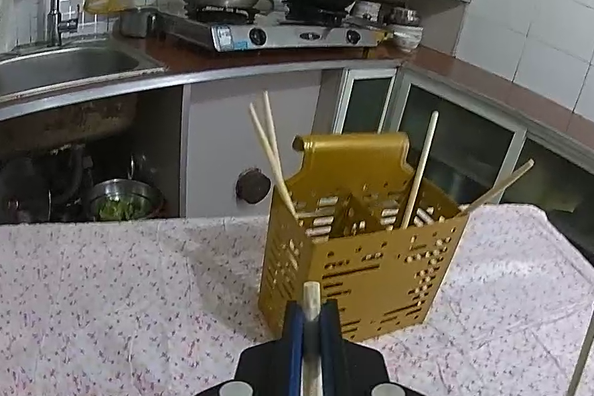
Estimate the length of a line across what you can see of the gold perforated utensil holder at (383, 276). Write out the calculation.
Actual size ≈ 16.3 cm
Edges: (268, 229), (458, 243)
Size in the image = √((458 - 268)² + (243 - 229)²) = 191 px
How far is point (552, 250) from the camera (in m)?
0.548
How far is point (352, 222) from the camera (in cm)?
36.7
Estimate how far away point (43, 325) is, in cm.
30.1
